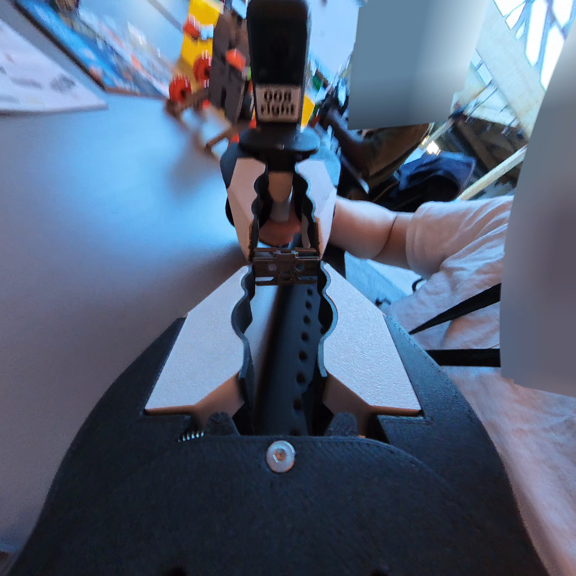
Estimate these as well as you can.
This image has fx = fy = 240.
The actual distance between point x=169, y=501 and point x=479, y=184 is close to 6007 mm.
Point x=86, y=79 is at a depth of 272 mm.
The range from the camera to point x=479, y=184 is 4465 mm.
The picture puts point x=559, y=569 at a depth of 141 mm.
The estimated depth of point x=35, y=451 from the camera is 108 mm.
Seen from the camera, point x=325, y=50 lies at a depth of 2978 mm.
